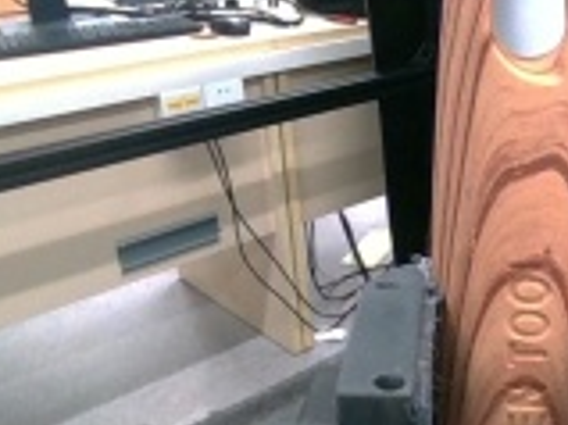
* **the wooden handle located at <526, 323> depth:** 0.10 meters.
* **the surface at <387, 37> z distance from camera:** 1.35 meters.
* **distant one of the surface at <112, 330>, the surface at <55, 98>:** The surface at <112, 330>.
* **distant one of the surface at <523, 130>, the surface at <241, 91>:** The surface at <241, 91>.
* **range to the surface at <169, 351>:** 2.00 meters.
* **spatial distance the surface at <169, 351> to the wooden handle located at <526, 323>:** 1.95 meters.
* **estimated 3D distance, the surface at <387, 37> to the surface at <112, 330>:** 1.16 meters.
